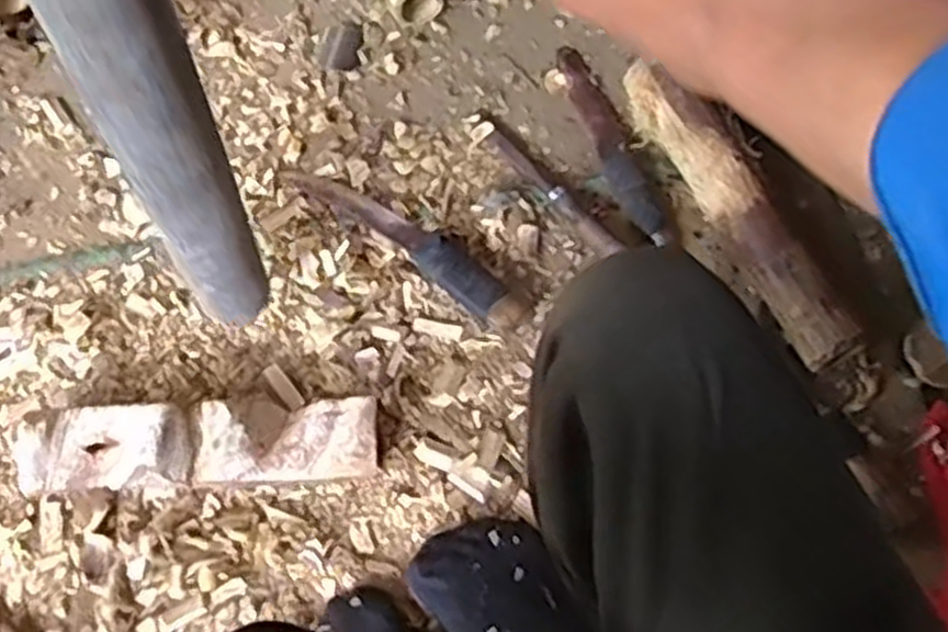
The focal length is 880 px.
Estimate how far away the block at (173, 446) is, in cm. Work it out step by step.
Opposite edges: (13, 452), (377, 434)
Physical size ≈ 31.8 cm
Size in pixels = √((377 - 13)² + (452 - 434)²) = 364 px
Depth = focal length · physical size / size in pixels = 880 · 31.8 / 364 = 76.9 cm
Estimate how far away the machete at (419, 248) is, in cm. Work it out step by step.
Opposite edges: (299, 172), (514, 326)
Physical size ≈ 26.5 cm
Size in pixels = √((514 - 299)² + (326 - 172)²) = 264 px
Depth = focal length · physical size / size in pixels = 880 · 26.5 / 264 = 88.3 cm
